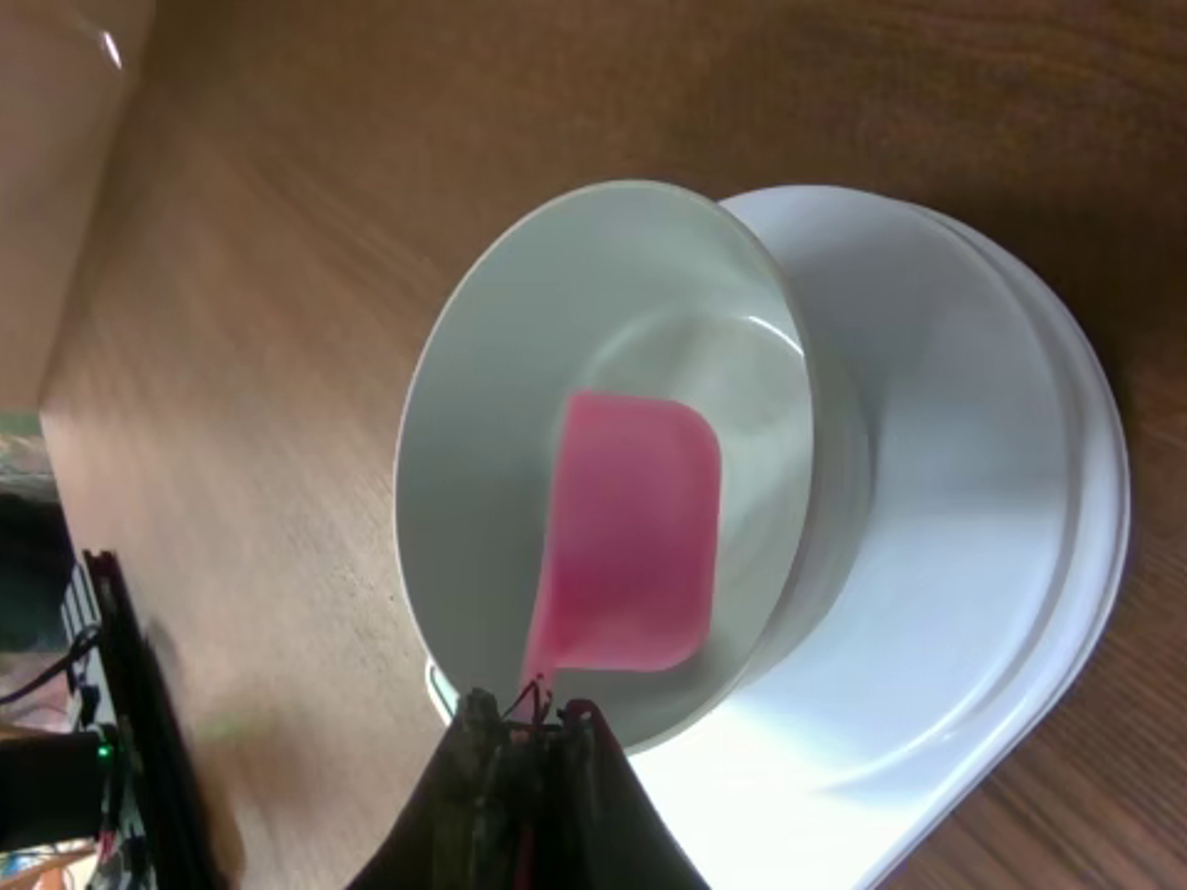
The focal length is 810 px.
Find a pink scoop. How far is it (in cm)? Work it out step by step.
Position in the image: (619, 619)
Edge pixels: (613, 669), (655, 398)
Apparent span = sqrt((655 - 613)**2 + (669 - 398)**2) = 274 px
True span ~ 4.8 cm
Distance = focal length * true span / apparent span = 810 * 4.8 / 274 = 14.2 cm
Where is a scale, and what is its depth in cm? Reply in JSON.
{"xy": [817, 775], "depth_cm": 17.3}
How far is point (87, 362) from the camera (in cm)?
75.7
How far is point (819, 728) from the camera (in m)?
0.171
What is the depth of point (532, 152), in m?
0.327
